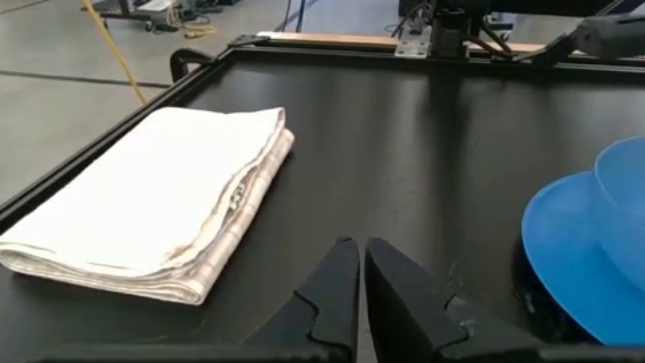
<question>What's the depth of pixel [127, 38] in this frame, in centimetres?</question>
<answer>384.2 centimetres.</answer>
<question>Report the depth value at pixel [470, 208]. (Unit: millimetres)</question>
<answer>398 millimetres.</answer>
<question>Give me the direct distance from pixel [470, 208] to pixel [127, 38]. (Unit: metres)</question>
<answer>4.126 metres.</answer>
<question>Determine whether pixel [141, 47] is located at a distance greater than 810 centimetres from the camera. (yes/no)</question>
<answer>No.</answer>
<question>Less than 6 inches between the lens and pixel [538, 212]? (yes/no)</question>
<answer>No.</answer>
